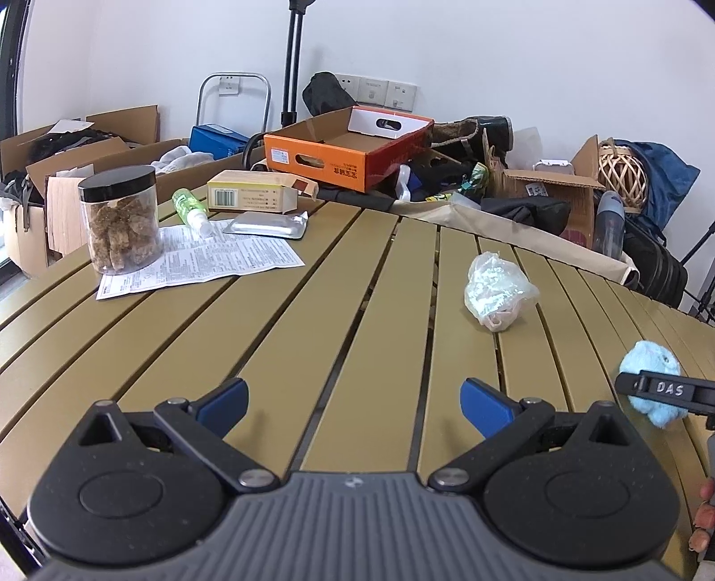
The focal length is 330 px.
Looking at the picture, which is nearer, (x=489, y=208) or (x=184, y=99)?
(x=489, y=208)

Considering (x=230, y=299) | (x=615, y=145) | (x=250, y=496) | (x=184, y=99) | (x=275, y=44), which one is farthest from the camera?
(x=184, y=99)

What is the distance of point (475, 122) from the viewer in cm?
74.4

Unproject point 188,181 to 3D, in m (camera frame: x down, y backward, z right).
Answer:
(-0.248, -0.614, -0.355)

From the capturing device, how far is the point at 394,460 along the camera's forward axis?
0.167m

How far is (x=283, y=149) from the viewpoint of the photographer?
1.873 ft

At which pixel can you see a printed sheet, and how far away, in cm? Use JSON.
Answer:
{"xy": [201, 264], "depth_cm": 30.6}

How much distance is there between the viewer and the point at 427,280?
1.127 feet

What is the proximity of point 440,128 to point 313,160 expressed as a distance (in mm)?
485

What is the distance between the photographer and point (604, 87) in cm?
66.1

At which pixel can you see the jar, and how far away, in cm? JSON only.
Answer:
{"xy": [119, 219], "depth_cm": 25.6}

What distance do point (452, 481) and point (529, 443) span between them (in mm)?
30

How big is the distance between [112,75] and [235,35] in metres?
0.705

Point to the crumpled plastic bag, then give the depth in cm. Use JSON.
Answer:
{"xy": [495, 291], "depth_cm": 25.8}

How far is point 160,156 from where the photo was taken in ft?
3.080

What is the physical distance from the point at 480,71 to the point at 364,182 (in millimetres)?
651

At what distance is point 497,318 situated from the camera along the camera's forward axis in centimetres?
26.4

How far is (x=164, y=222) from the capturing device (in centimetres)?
38.0

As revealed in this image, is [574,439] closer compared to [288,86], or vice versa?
[574,439]

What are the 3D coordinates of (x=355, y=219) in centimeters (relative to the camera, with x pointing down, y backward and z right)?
(-11.5, -47.8, -0.1)
